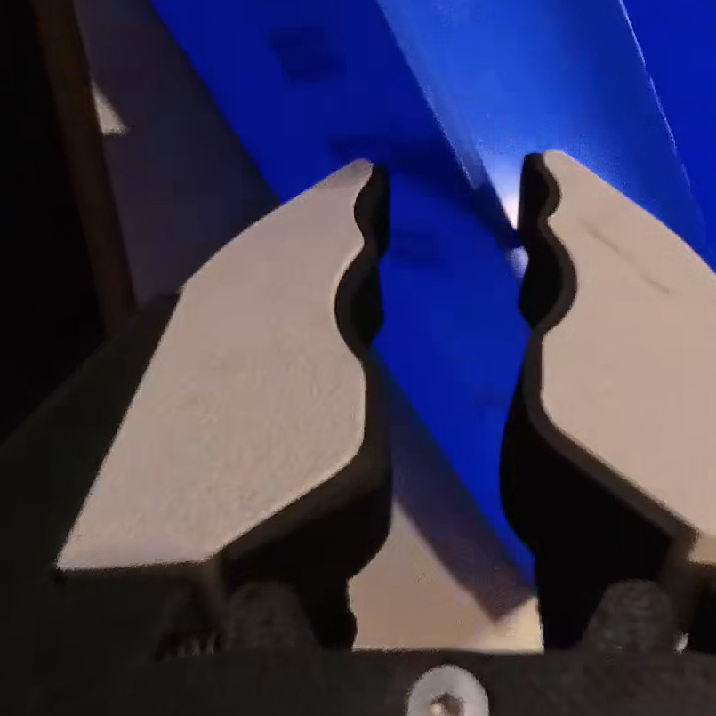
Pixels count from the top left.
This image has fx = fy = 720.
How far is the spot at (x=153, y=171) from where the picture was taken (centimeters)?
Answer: 18.7 cm
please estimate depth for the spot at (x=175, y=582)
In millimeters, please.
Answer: 70 mm
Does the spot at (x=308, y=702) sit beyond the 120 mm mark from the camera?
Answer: no
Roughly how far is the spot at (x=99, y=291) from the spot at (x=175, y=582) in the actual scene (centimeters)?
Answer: 14.0 cm
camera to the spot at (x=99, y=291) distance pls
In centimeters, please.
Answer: 19.6 cm
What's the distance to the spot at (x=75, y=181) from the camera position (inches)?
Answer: 7.3 in
